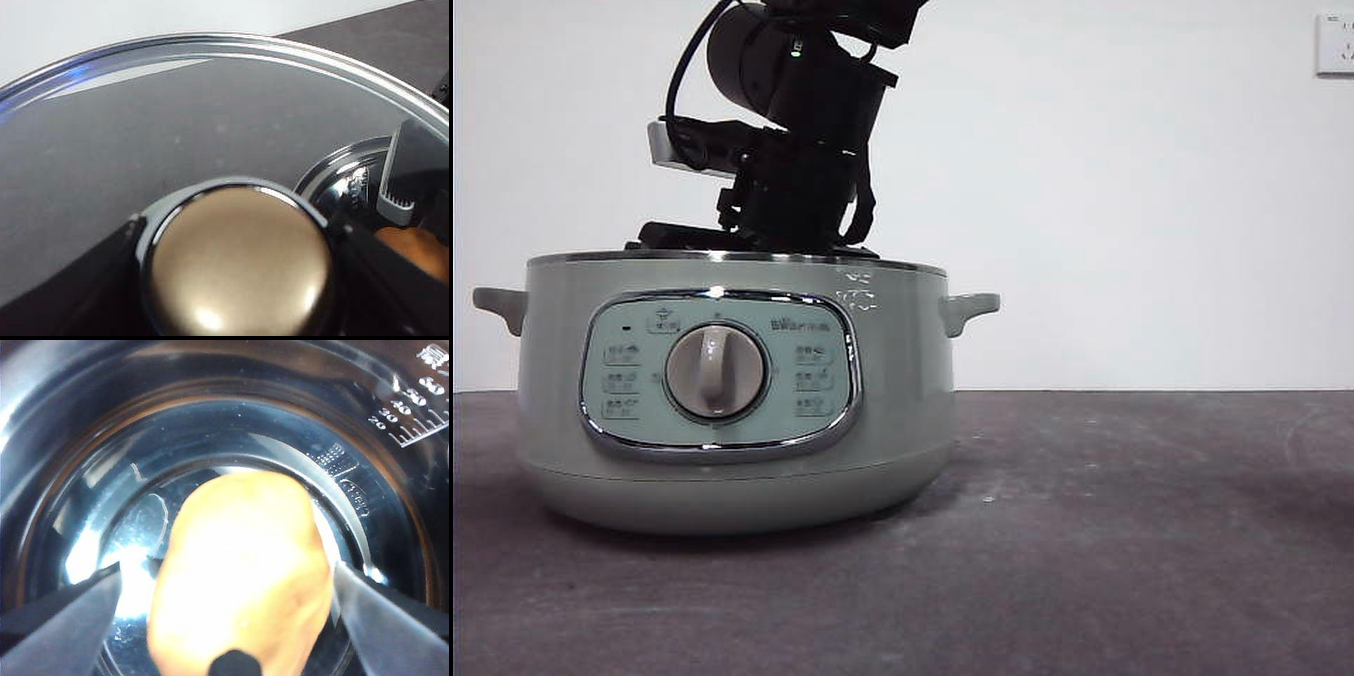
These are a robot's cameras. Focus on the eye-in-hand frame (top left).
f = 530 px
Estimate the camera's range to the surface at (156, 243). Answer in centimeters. 11.4 cm
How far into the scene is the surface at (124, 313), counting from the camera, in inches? 4.4 in
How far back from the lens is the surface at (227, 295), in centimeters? 10.5 cm
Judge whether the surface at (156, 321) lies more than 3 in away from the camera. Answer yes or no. Yes
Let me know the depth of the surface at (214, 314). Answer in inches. 4.1 in
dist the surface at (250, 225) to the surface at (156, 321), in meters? 0.026 m
